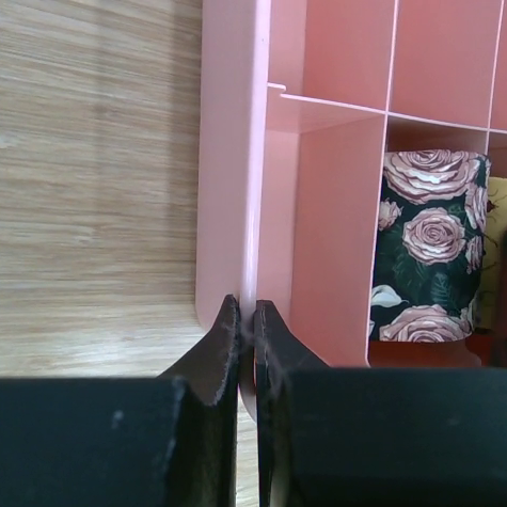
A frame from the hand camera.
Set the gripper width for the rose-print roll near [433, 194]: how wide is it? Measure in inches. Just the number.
1.6
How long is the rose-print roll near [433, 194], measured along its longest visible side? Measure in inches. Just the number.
2.9
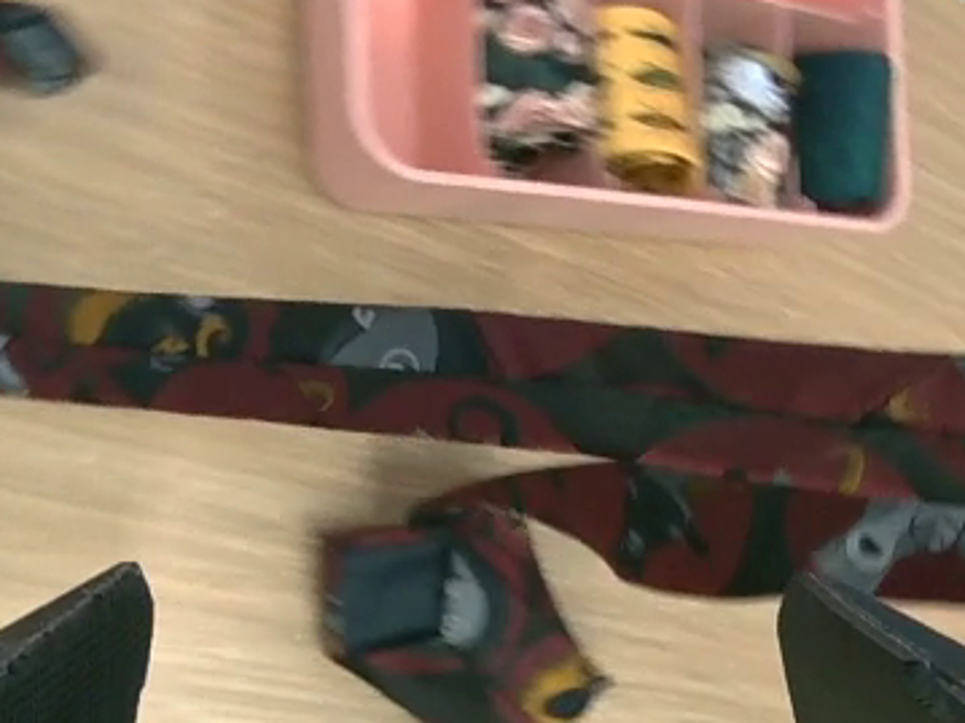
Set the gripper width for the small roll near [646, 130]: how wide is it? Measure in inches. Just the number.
1.6
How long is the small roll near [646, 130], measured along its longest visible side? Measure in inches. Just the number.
3.3
